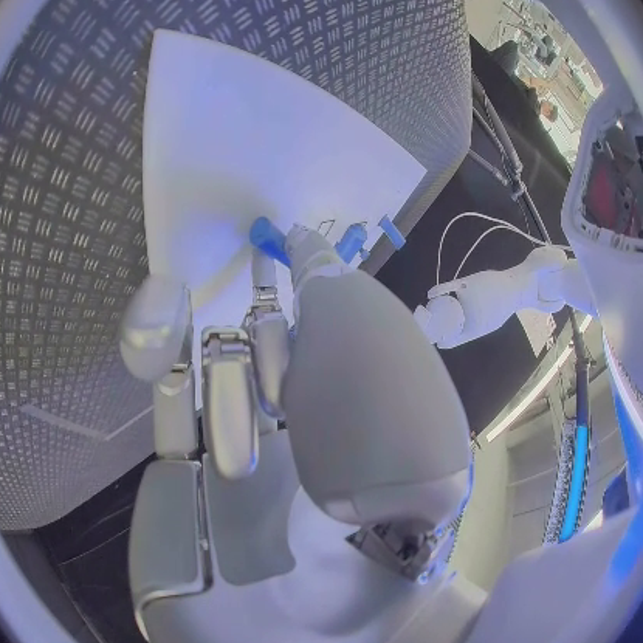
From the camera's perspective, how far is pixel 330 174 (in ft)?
0.436

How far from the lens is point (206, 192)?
78 millimetres

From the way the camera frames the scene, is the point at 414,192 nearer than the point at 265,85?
No

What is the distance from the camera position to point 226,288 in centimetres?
14.1

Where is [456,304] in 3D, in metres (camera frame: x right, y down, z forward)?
(0.271, -0.023, 0.370)

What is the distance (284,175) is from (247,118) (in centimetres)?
4.0

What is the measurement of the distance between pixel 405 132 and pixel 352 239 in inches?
4.11

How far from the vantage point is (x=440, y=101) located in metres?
0.152

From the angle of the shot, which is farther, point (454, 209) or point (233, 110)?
point (454, 209)

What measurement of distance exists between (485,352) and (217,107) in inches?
51.30

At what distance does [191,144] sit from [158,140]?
1.3cm

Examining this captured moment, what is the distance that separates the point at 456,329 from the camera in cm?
37.4

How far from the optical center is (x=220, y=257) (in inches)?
4.51

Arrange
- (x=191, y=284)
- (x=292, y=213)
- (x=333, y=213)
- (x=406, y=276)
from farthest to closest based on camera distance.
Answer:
(x=406, y=276) > (x=333, y=213) > (x=292, y=213) > (x=191, y=284)

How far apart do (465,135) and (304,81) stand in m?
0.451

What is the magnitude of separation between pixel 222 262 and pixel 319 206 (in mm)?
82

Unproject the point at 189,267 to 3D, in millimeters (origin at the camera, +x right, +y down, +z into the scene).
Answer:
(-73, -23, 101)

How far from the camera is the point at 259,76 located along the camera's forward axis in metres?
0.055

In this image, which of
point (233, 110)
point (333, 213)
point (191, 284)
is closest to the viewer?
point (233, 110)

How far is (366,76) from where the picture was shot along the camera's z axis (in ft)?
0.286

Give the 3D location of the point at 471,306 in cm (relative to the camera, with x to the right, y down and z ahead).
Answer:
(30.7, -2.0, 36.4)

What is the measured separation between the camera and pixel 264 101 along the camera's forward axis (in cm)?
6.5

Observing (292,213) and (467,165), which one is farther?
(467,165)
